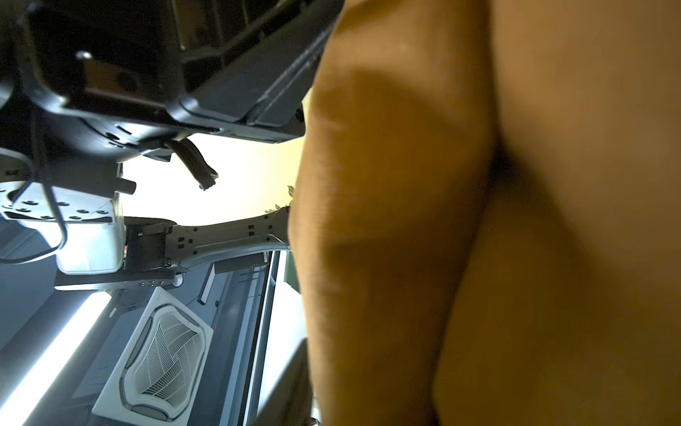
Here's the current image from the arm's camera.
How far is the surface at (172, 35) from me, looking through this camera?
The surface at (172, 35) is at a depth of 6.5 cm.
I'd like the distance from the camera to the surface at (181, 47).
From where the picture was taken, the surface at (181, 47) is about 6.7 cm away.
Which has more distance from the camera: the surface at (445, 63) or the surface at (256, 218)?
In this photo, of the surface at (256, 218) and the surface at (445, 63), the more distant one is the surface at (256, 218).
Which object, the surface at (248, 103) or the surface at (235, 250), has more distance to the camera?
Of the surface at (248, 103) and the surface at (235, 250), the more remote from the camera is the surface at (235, 250).
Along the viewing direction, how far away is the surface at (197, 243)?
The camera depth at the surface at (197, 243) is 35.0 cm.
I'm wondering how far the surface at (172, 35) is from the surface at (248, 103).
The distance separating the surface at (248, 103) and the surface at (172, 35) is roughly 3.0 cm.
